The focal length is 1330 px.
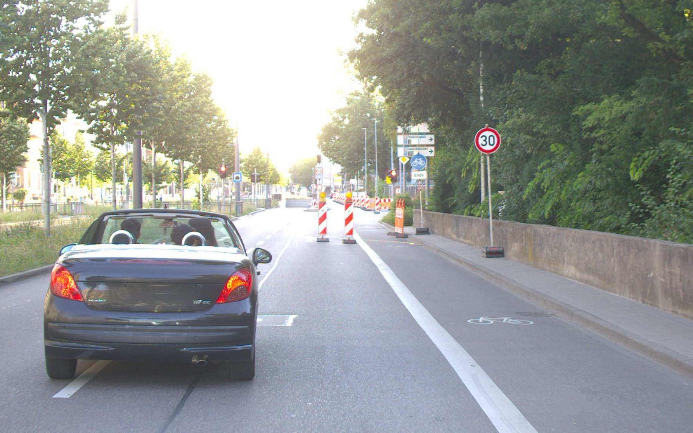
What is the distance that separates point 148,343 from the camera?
976 cm

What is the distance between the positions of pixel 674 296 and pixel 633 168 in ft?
22.0

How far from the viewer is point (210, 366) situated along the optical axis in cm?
998

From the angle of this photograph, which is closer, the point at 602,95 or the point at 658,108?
the point at 658,108

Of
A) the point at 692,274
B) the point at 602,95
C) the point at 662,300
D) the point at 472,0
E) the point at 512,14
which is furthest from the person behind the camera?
the point at 472,0

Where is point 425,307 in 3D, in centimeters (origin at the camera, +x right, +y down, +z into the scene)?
(109, 124, 1823)

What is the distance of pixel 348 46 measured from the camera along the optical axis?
1866 inches

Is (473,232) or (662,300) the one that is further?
(473,232)

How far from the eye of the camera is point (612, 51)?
82.9ft

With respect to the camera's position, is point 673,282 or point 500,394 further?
point 673,282

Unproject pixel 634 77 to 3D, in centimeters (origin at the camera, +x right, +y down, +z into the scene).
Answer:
(548, -263, 2530)

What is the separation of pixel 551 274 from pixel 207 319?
47.6ft

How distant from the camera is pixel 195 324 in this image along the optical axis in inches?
385

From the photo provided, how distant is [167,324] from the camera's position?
9780 millimetres

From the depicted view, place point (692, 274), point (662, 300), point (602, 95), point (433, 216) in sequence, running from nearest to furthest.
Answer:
point (692, 274) → point (662, 300) → point (602, 95) → point (433, 216)

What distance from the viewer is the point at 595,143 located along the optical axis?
81.6 feet

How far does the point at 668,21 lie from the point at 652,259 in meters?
7.04

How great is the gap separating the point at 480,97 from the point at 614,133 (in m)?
19.8

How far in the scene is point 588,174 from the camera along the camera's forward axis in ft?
83.9

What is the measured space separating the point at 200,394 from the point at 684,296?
7.37m

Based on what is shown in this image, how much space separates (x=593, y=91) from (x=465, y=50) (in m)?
16.4

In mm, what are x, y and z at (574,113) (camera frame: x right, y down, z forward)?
(4505, -2018, 26231)

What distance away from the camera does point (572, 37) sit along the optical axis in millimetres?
30904
